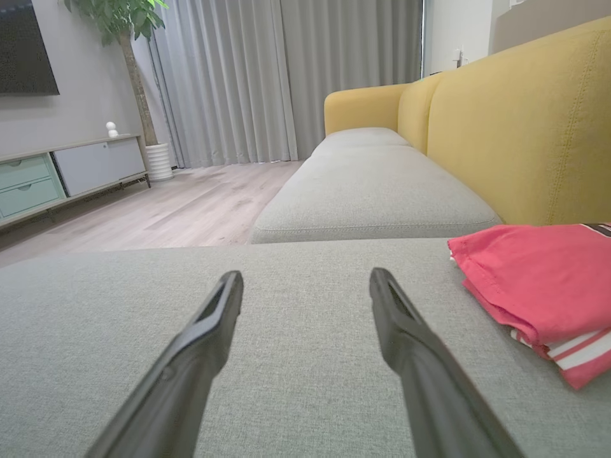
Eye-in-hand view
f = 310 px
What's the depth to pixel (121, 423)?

5.5 cm

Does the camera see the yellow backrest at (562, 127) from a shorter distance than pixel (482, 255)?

No

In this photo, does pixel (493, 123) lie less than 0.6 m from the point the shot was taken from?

No

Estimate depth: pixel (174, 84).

371.2 cm

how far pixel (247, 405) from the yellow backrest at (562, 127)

63.0 cm

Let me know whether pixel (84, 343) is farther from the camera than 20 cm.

Yes

